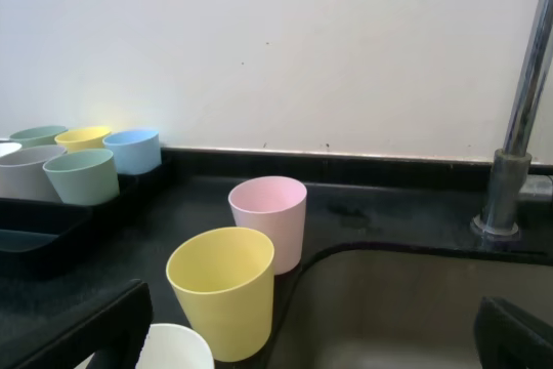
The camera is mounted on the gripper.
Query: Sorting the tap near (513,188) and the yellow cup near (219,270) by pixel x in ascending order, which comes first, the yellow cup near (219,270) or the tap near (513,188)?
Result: The yellow cup
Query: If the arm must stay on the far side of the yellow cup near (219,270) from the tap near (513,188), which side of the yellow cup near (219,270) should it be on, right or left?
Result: Left
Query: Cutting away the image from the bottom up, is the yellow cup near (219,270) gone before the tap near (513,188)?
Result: Yes
